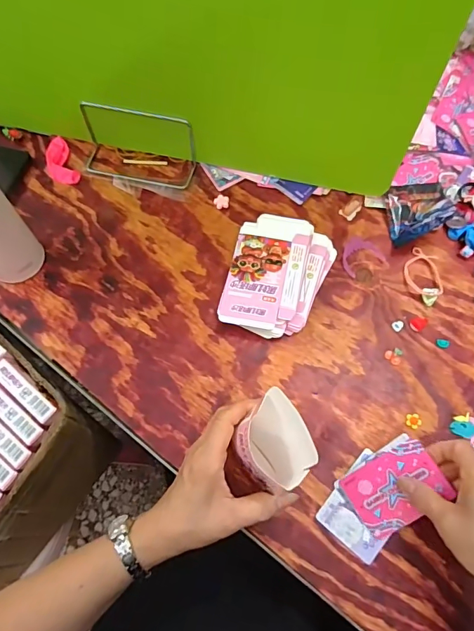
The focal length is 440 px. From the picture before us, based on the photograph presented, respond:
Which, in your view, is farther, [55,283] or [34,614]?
[55,283]

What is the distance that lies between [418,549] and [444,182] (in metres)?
0.445

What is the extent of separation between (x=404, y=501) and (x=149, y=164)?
1.703 ft

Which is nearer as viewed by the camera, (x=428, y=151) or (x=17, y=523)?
(x=17, y=523)

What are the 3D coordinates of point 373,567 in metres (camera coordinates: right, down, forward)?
(0.128, 0.237, 0.410)

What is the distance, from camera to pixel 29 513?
481 millimetres

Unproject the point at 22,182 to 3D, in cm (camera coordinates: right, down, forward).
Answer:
(-29.8, -18.5, 60.1)

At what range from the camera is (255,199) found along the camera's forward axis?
0.588m

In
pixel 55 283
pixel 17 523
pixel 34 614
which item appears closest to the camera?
pixel 34 614

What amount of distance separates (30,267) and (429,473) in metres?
0.492

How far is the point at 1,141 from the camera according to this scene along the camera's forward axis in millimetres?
624

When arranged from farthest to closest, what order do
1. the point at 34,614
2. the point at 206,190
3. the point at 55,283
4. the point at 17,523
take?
1. the point at 206,190
2. the point at 55,283
3. the point at 17,523
4. the point at 34,614

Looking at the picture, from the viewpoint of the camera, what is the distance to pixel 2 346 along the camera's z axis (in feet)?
1.610

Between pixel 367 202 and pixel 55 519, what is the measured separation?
57.1 centimetres

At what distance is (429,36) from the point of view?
449 millimetres

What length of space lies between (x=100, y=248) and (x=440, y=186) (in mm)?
448

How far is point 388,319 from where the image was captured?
1.689ft

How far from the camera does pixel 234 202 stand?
58.5cm

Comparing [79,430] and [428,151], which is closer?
[79,430]

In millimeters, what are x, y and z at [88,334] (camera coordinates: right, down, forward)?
(-175, 22, 510)

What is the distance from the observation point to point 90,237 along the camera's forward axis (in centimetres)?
56.4

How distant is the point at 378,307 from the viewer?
0.521 metres

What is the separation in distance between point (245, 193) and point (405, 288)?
0.788 feet
